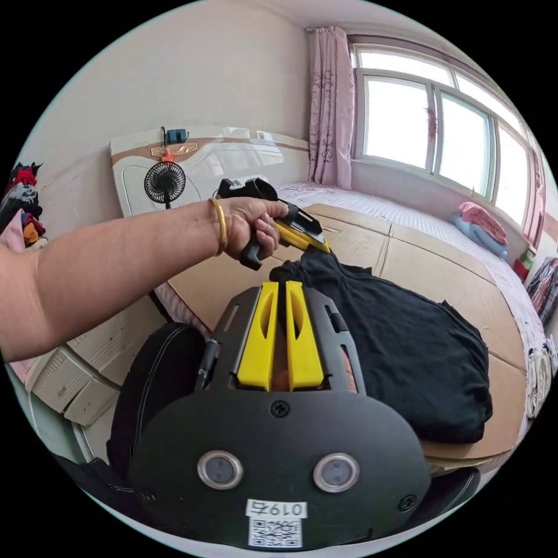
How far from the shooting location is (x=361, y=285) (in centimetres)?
46.4

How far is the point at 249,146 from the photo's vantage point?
1443mm

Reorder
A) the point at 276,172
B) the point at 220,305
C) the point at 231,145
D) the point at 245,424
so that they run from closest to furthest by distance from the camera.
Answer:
the point at 245,424 < the point at 220,305 < the point at 231,145 < the point at 276,172

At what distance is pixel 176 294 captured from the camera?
0.477 m

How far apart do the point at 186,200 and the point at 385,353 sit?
1571 mm

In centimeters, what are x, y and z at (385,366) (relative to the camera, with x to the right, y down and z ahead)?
(22.8, 17.9, 28.0)

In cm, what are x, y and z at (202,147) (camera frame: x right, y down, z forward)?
(-69.1, -122.3, 107.2)

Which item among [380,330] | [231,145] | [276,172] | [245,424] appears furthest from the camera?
[276,172]

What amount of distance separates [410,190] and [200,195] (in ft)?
9.653

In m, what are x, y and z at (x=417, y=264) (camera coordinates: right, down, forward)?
(0.654, -0.088, 0.606)

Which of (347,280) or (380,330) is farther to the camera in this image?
(347,280)

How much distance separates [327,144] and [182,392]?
3.191 metres

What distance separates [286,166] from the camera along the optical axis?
1995mm

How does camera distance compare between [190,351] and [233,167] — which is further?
[233,167]

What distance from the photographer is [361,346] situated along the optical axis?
0.325 m

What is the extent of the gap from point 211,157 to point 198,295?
1.462m

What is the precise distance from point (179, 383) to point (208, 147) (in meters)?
1.746

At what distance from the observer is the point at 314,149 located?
7.074 ft

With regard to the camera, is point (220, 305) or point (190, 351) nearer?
point (190, 351)

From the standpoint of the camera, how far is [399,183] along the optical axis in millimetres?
1896

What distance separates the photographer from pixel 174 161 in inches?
37.10

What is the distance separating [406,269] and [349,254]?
26.2 cm

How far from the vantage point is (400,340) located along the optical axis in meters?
0.315
